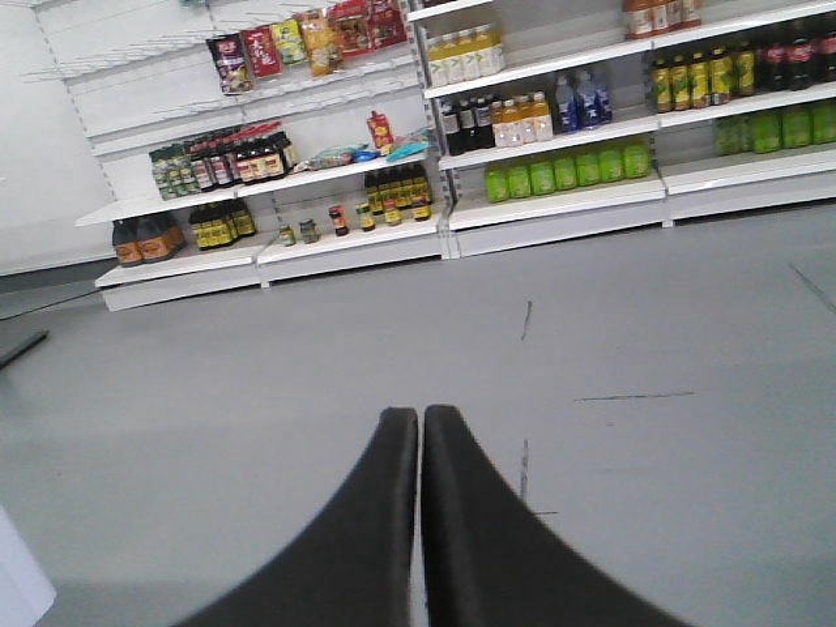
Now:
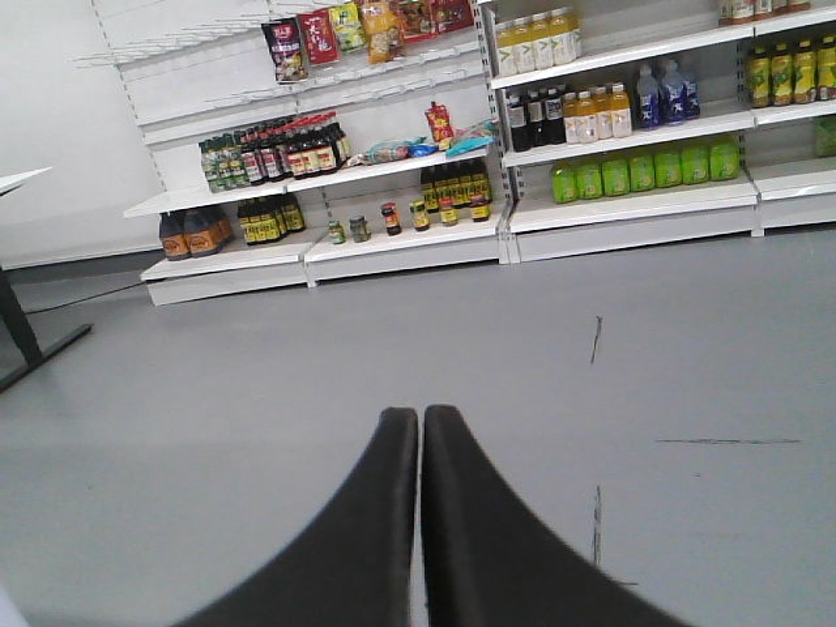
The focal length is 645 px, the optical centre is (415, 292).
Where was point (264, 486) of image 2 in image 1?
[229, 463]
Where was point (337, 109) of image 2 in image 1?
[283, 118]
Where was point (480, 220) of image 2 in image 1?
[421, 219]
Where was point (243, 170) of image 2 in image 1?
[193, 177]
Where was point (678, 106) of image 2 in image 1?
[592, 112]
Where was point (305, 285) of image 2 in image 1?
[258, 286]
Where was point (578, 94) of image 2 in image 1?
[503, 103]
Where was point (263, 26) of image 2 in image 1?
[207, 42]
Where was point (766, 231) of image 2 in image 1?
[675, 222]
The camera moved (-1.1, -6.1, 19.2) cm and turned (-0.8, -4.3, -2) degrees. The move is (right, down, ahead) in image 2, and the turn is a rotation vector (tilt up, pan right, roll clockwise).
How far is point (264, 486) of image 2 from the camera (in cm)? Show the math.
Same point in image 1: (229, 463)
Lens distortion: small
With the camera's turn undone = (229, 463) rotated by (0.8, 4.3, 2) degrees = (275, 445)
Shift in y = 445 − 486 = -41 px
Pixels from centre = 445 − 292 = 153 px
Depth = (focal length × move down − pixels from centre × move ahead) ÷ shift = (645 × (-6.1) − 153 × 19.2) ÷ (-41) = (-3934.5 − 2937.6) ÷ (-41) = -6872.1 ÷ (-41) = 167.6 cm
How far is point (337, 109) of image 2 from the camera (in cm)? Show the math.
Same point in image 1: (283, 118)
Lens distortion: small
With the camera's turn undone = (283, 118) rotated by (0.8, 4.3, 2) degrees = (339, 107)
Shift in x = 339 − 337 = 2 px, too small to triangulate
Depth by eye ≈ 296.5 cm
